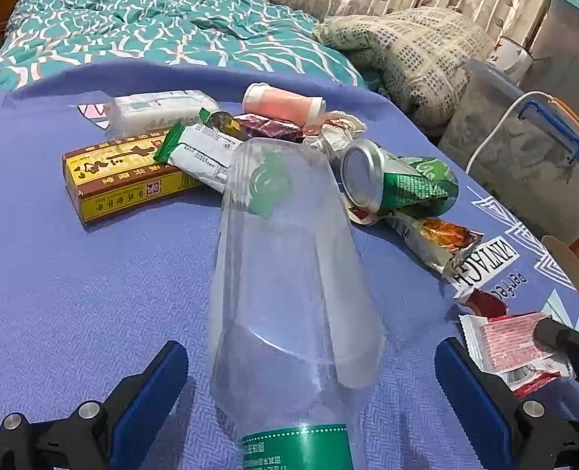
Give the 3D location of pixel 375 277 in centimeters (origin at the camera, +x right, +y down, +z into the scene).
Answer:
(5.8, 2.9, 20.6)

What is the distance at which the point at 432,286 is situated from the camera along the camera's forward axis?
0.709 feet

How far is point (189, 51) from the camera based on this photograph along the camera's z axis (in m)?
0.585

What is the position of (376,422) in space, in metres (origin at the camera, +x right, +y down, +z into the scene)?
(0.042, 0.091, 0.130)

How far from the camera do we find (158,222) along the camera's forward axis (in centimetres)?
18.8

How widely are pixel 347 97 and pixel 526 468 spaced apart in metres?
0.518

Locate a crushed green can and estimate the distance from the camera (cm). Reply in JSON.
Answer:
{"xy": [395, 181], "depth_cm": 22.0}

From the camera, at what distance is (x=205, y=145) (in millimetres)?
211

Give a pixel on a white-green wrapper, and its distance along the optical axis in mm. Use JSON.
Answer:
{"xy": [204, 156], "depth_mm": 206}

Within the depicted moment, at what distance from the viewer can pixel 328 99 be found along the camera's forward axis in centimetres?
46.0

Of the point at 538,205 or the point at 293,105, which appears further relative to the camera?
the point at 538,205

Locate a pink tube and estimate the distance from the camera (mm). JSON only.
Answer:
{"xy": [284, 102], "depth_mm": 325}

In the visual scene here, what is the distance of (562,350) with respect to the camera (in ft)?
0.465

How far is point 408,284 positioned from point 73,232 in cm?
22.6

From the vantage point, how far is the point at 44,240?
0.494 ft

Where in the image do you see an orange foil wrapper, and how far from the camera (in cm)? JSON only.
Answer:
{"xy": [441, 235], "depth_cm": 22.5}

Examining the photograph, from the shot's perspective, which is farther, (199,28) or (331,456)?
(199,28)

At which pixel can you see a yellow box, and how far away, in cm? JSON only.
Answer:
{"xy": [127, 171], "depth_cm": 18.0}

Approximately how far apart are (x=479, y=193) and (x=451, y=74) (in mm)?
381

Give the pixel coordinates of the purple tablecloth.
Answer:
[39, 284]

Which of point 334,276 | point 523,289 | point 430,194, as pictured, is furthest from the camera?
point 523,289

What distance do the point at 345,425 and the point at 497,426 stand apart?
0.151ft

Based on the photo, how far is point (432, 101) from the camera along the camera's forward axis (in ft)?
2.006
